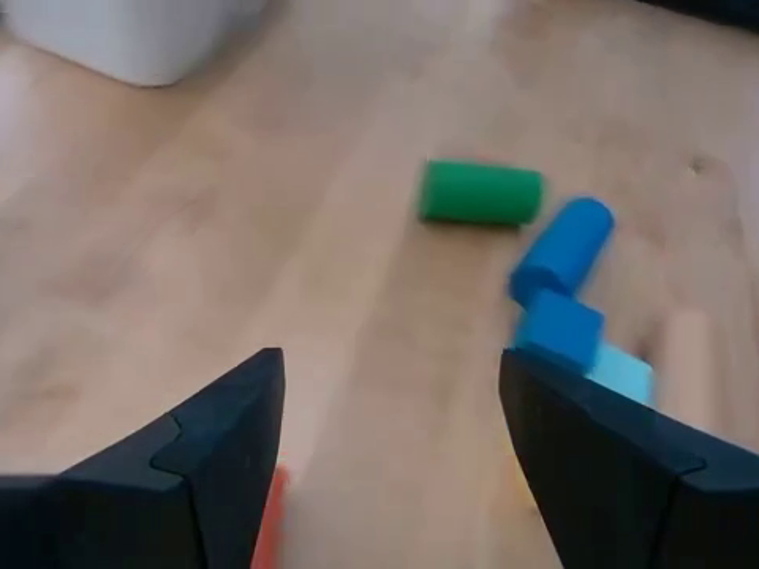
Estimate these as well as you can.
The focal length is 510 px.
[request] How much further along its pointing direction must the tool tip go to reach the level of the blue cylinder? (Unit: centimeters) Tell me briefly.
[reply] 12.9cm more.
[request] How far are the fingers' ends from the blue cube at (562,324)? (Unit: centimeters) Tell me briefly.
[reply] That's about 13.3cm.
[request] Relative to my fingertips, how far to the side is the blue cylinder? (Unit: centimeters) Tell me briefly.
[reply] Close to 8.8cm right.
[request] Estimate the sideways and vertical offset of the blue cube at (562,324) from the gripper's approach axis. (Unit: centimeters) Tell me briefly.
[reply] Shift 8.1cm right and 3.2cm down.
